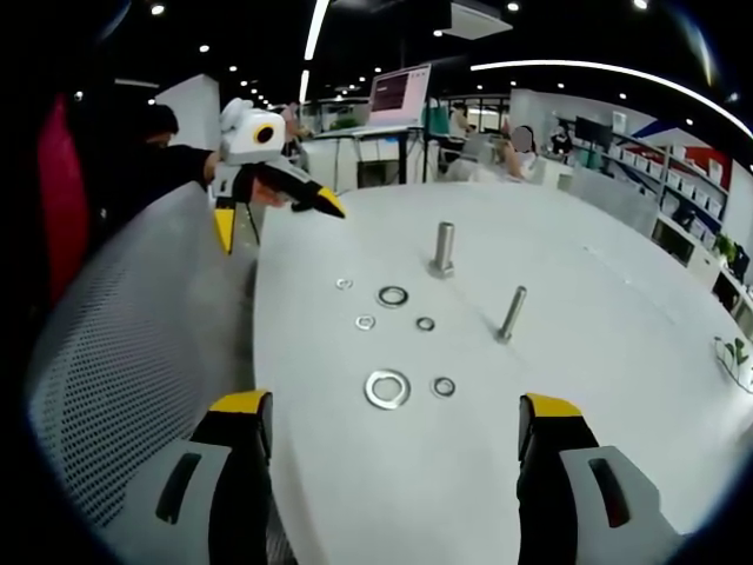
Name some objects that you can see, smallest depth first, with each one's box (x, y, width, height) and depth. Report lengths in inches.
metal washer: [431, 377, 26, 22]; 7.1 in
metal washer: [365, 370, 46, 40]; 7.6 in
silver metal bolt: [497, 286, 30, 58]; 8.4 in
metal washer: [415, 317, 20, 15]; 9.4 in
metal washer: [355, 314, 21, 17]; 9.6 in
metal washer: [376, 286, 32, 22]; 11.0 in
silver metal bolt: [429, 221, 25, 58]; 11.5 in
computer monitor: [367, 65, 64, 61]; 27.6 in
gray mesh chair: [460, 133, 35, 33]; 94.0 in

